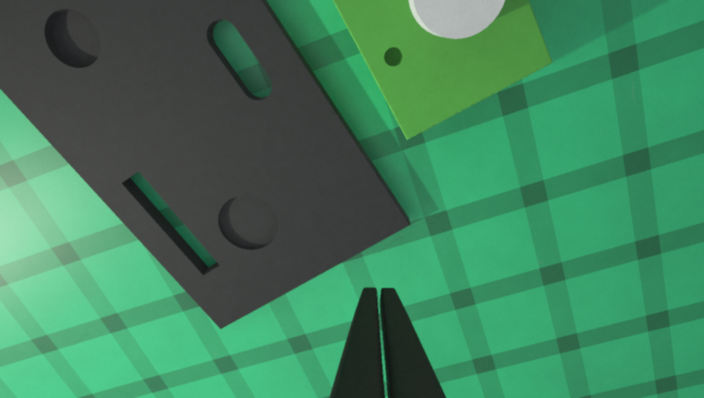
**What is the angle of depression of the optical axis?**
68°

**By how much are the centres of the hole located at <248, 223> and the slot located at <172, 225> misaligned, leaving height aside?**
0.040 m

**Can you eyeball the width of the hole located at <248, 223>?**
0.031 m

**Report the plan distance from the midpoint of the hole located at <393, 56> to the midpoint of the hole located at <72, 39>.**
0.140 m

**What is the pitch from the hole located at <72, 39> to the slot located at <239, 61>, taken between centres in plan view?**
0.074 m

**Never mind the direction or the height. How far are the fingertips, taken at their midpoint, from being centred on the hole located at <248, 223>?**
0.070 m

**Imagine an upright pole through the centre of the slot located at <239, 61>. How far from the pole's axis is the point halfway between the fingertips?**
0.078 m

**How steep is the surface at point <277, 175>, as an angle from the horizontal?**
0°

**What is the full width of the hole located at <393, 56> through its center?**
0.007 m

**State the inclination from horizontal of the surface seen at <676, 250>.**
0°

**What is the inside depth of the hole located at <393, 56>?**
0.005 m

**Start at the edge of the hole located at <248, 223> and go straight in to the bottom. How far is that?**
0.003 m

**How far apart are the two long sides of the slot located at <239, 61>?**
0.014 m

